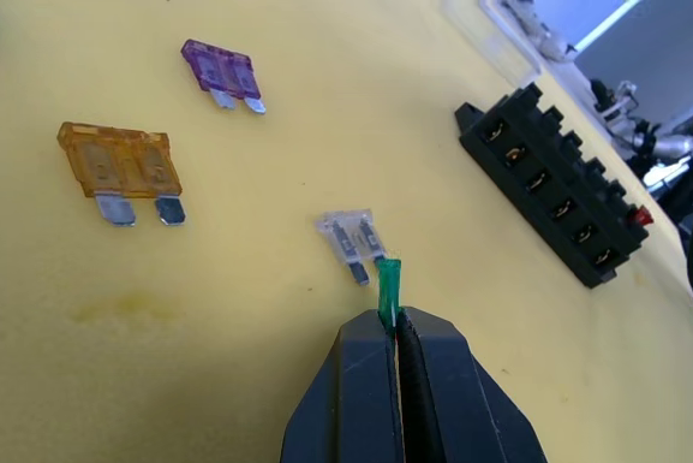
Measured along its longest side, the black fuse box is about 92 mm.
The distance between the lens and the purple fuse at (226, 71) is 131 mm.
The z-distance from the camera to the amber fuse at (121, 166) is 94 mm.
